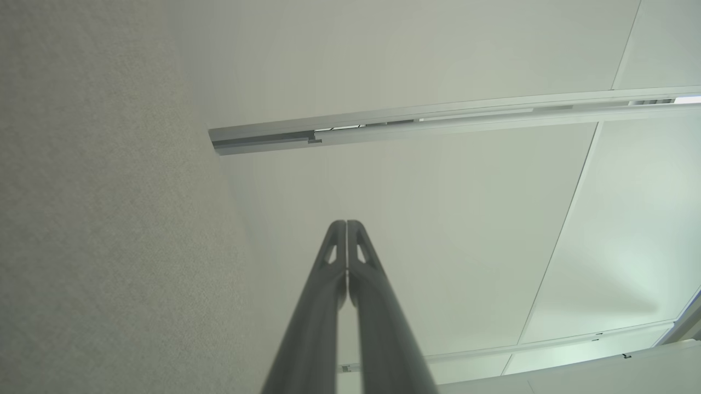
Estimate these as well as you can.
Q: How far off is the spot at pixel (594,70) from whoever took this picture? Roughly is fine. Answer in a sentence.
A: In camera coordinates, the spot at pixel (594,70) has a depth of 625 mm.
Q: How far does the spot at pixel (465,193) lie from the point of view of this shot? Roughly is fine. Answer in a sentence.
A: The z-distance from the camera to the spot at pixel (465,193) is 783 mm.
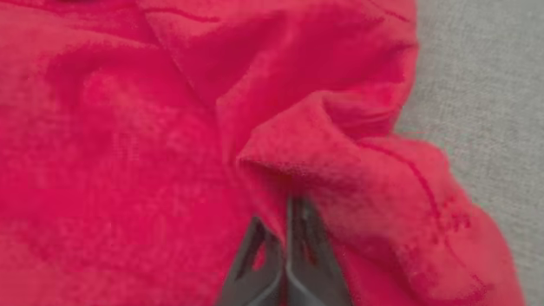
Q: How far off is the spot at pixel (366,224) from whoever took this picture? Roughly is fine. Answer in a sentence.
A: In camera coordinates, the spot at pixel (366,224) has a depth of 94 mm.
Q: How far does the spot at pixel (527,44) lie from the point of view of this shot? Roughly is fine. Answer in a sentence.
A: The z-distance from the camera to the spot at pixel (527,44) is 133 mm.
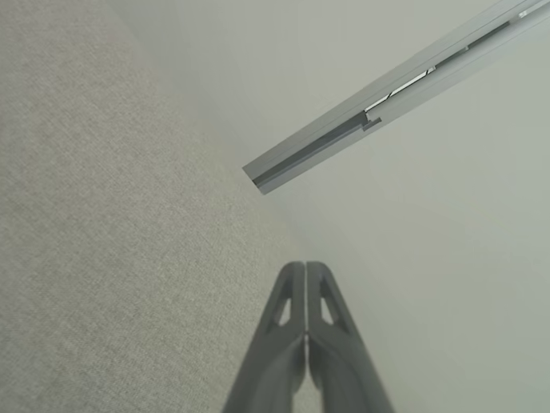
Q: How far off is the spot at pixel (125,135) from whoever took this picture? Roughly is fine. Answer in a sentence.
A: In camera coordinates, the spot at pixel (125,135) has a depth of 274 mm.
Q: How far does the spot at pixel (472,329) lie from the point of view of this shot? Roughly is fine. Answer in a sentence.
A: The z-distance from the camera to the spot at pixel (472,329) is 857 mm.
